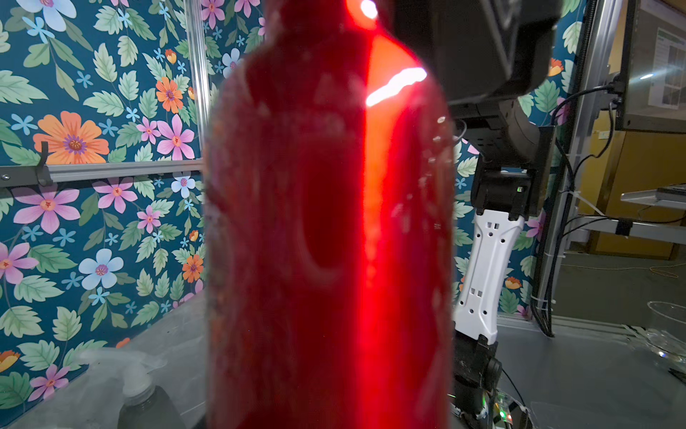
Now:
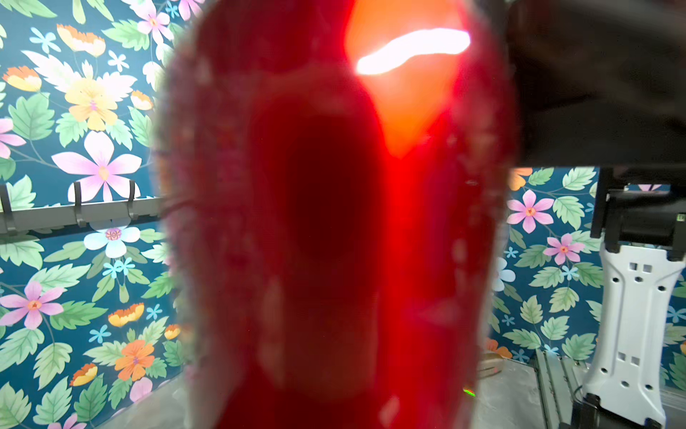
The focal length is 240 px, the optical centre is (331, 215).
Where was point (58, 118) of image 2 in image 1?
out of view
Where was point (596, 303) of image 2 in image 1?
[460, 258]
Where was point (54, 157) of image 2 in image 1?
out of view
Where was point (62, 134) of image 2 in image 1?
out of view
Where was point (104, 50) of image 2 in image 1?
out of view
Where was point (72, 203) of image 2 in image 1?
out of view
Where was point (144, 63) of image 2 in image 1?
out of view
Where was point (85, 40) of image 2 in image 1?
out of view
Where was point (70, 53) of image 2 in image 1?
out of view
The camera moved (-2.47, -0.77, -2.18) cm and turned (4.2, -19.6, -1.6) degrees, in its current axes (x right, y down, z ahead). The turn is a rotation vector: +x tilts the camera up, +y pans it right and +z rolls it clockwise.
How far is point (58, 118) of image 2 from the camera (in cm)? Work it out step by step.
Match in image 1: out of view, so can't triangulate
Depth by eye ~ 40.8 cm
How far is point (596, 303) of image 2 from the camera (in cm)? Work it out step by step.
Match in image 1: (460, 258)
Lens distortion: small
Without the rotation = (460, 258) rotated by (-4.2, 19.6, 1.6) degrees = (599, 300)
Parallax in x = 599 - 596 = 3 px, too small to triangulate
Depth by eye ~ 54.3 cm
